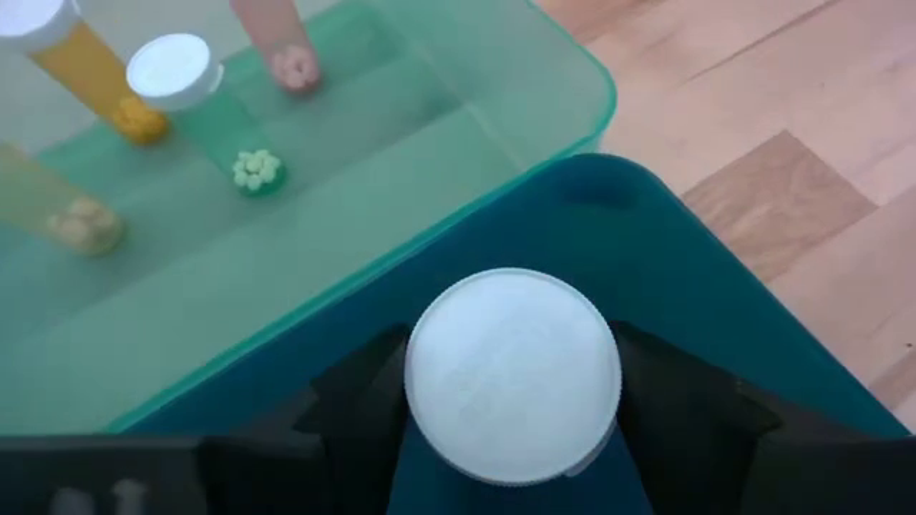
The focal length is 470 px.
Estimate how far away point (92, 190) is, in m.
0.21
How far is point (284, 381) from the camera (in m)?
0.11
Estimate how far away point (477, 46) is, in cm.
22.9
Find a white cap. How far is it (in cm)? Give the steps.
Position in the image: (513, 359)
Edges: (513, 269), (513, 484)
Size in pixels = 484 − 269 = 215 px
True size ≈ 4.6 cm
Depth = focal length × true size / size in pixels = 470 × 4.6 / 215 = 10.1 cm
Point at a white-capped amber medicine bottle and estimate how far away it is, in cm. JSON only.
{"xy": [49, 208], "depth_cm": 16.9}
